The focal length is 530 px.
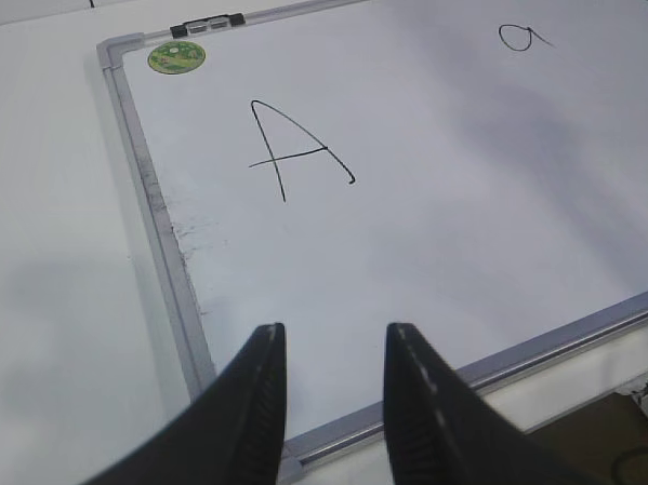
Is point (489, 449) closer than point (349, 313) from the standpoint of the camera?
Yes

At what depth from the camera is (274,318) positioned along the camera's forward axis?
346 millimetres

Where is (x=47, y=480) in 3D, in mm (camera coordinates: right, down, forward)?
(-147, 126, 291)

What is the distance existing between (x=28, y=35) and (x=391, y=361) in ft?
1.918

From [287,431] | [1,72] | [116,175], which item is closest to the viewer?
[287,431]

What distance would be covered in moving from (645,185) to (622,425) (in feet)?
0.623

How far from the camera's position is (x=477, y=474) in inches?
2.62

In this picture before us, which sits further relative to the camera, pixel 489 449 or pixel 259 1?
pixel 259 1

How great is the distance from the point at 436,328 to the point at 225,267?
0.147 meters

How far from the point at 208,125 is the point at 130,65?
121mm

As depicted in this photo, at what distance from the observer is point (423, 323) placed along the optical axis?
0.345 metres

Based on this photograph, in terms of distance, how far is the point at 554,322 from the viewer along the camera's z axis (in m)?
0.347

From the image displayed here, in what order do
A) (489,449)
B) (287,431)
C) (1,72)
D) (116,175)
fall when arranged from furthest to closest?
(1,72), (116,175), (287,431), (489,449)

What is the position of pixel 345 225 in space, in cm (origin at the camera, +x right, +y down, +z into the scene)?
(1.6, -1.3, 39.3)

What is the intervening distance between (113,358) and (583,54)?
50.6 centimetres

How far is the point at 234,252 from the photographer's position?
0.377 m

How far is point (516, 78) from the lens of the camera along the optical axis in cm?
50.3

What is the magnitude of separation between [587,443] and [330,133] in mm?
292

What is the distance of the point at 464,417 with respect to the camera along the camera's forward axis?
81mm

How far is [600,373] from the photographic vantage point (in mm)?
335

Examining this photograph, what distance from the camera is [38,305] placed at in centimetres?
35.4

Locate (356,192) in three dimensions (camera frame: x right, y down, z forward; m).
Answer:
(0.025, -0.039, 0.413)

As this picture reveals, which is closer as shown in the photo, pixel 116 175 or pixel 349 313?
pixel 349 313
